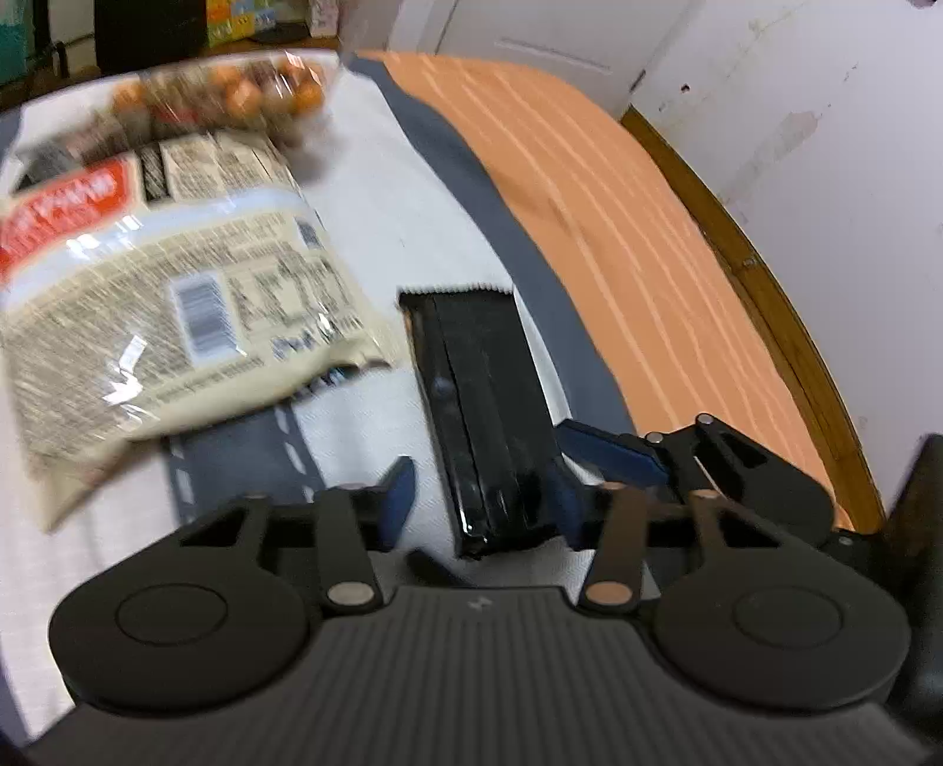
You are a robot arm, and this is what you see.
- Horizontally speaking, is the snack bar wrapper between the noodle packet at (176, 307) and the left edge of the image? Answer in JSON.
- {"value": "no"}
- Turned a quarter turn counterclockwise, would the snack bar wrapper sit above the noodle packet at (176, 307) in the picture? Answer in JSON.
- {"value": "yes"}
